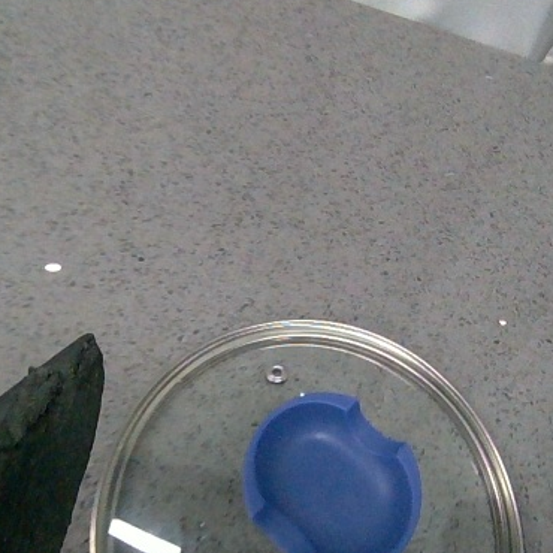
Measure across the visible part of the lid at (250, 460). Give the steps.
Physical size ~ 16.4 cm
Edge pixels: (112, 460), (499, 460)
Size in the image = 499 - 112 = 387 px
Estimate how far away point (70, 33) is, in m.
0.403
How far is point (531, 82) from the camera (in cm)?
44.6
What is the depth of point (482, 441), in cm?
26.2
